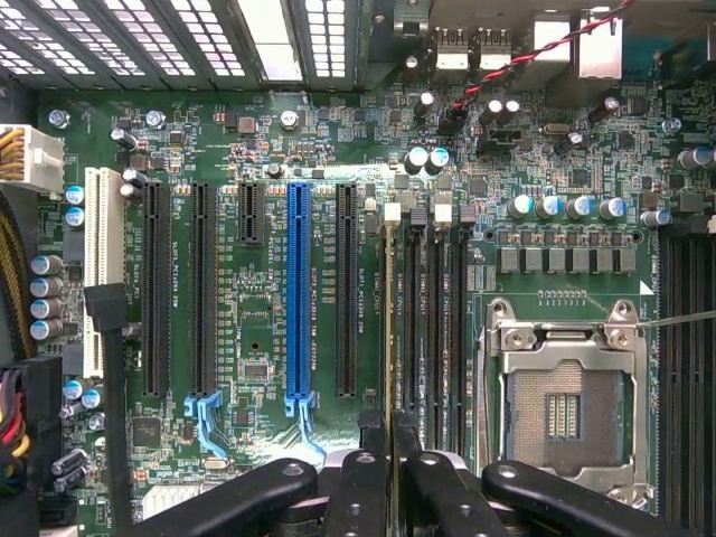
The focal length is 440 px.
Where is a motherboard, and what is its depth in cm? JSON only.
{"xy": [327, 260], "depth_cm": 19.3}
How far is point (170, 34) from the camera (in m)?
0.148
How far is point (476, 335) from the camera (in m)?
0.193
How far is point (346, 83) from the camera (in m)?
0.187
